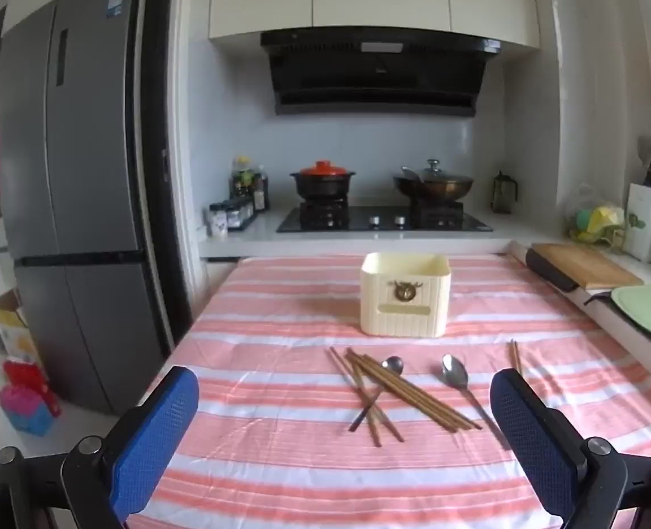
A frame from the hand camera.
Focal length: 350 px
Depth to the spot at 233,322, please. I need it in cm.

70.8 cm

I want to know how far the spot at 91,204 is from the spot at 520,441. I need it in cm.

128.8 cm

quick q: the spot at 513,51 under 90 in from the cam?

yes

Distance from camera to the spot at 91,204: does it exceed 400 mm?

yes

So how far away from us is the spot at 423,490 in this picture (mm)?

314 mm

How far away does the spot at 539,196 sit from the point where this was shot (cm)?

118.5 cm

